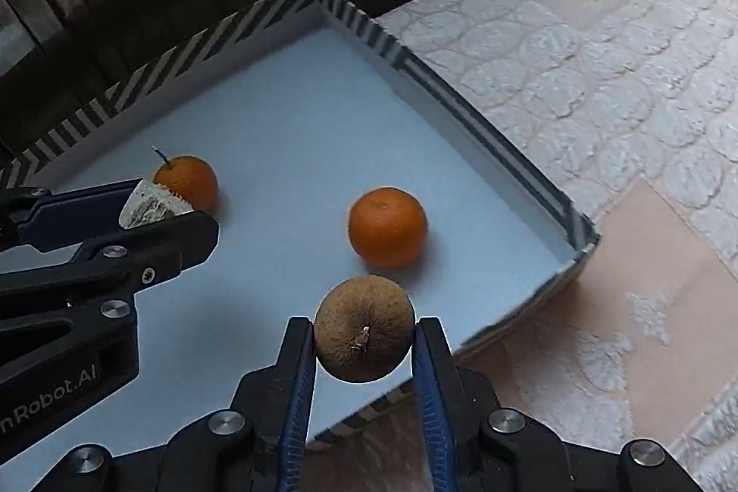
**dist the orange at (386, 225) to the brown fruit at (365, 318)?
[A] 6.8 cm
[B] 2.2 cm
[C] 3.9 cm
[D] 1.3 cm**
A

**Grasp planning: width of the brown fruit at (365, 318)?
[A] 3.8 cm
[B] 2.5 cm**
B

**Nearer to camera: the orange at (386, 225), or the brown fruit at (365, 318)?
[A] the brown fruit
[B] the orange**
A

